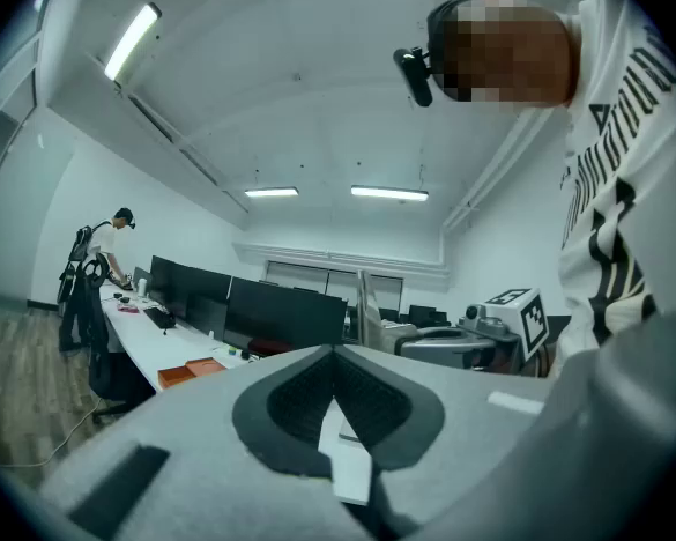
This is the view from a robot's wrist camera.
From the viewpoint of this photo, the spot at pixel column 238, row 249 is 4.3 m away.
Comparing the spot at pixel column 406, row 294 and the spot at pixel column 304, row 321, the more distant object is the spot at pixel column 406, row 294.
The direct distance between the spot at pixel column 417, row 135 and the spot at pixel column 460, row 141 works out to 0.6 m.
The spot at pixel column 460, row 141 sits 1.8 m from the camera.
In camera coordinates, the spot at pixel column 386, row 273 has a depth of 3.6 m.
